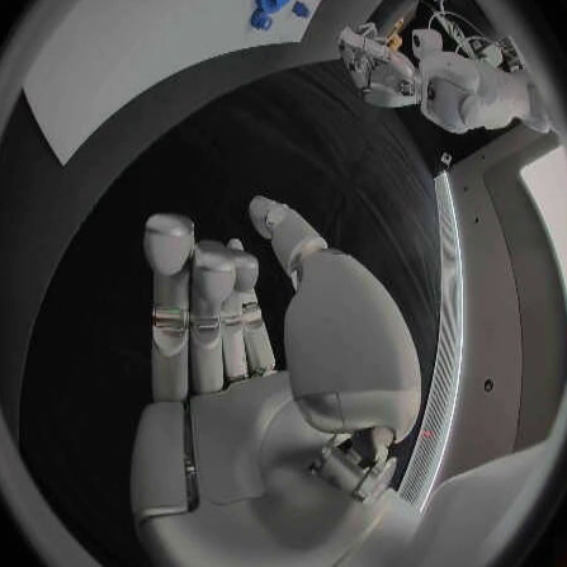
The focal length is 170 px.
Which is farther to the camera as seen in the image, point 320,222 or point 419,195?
point 419,195

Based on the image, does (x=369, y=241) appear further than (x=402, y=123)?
No

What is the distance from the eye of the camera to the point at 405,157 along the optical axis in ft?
4.33

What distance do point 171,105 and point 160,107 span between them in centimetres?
1.8

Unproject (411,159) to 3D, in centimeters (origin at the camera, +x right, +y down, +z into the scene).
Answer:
(143.3, -108.1, 139.7)

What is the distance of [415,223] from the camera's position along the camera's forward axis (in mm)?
1239

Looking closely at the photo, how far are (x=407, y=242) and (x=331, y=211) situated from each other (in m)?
0.80

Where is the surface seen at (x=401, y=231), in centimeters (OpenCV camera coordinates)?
(90.4, -30.9, 111.2)

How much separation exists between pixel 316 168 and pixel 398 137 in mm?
1396

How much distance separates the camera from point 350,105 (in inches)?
40.05

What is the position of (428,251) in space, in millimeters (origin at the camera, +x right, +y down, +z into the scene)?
(1410, -232, 1319)

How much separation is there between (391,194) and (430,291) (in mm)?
845

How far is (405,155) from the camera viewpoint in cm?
132.6

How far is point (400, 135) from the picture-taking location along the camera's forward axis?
4.435 feet

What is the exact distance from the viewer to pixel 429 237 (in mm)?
1368

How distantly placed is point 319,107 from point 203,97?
3.460ft

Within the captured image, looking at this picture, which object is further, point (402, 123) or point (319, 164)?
point (402, 123)

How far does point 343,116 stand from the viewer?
3.140ft

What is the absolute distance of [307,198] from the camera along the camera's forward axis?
0.77m

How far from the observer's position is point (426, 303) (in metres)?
1.23

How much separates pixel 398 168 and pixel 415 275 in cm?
78.4
